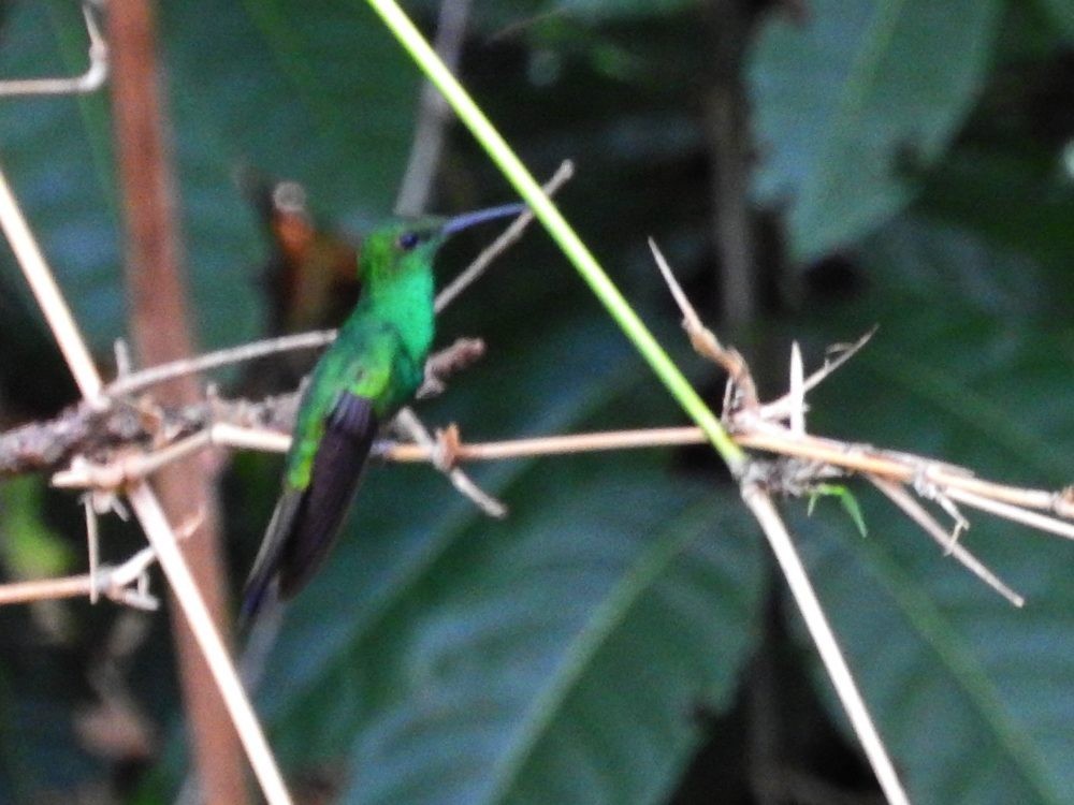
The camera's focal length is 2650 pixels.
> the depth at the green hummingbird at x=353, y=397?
54.8cm
